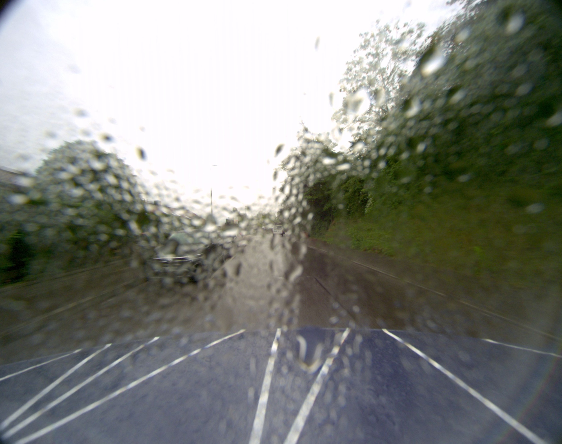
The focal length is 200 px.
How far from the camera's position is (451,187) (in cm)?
704

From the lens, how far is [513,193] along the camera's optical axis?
16.6 ft

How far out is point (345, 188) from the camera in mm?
12494

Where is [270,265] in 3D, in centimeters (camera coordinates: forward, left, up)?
(848, 44, -183)

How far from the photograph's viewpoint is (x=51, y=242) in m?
4.84

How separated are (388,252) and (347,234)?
4519 millimetres

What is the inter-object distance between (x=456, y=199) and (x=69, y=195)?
12.0 meters

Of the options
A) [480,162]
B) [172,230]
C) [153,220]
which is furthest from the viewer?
[172,230]

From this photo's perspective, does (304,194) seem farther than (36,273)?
Yes

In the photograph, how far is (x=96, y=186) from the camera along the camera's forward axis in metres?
6.58

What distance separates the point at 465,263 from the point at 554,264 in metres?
1.53

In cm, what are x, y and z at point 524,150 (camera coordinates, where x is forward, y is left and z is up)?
(443, -523, 152)

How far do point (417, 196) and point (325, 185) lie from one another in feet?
37.0

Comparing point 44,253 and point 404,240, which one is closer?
point 44,253

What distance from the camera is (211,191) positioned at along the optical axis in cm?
2036

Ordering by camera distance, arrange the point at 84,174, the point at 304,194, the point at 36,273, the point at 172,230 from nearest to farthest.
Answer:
the point at 36,273 → the point at 84,174 → the point at 172,230 → the point at 304,194

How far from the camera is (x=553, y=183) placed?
4.42 meters

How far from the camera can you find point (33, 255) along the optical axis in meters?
4.66

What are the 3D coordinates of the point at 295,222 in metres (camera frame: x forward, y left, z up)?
(33.66, -2.38, -0.09)

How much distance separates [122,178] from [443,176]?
445 inches

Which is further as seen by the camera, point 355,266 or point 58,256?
point 355,266

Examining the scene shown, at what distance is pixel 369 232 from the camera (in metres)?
10.9

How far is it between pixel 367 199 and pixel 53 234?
1239 centimetres
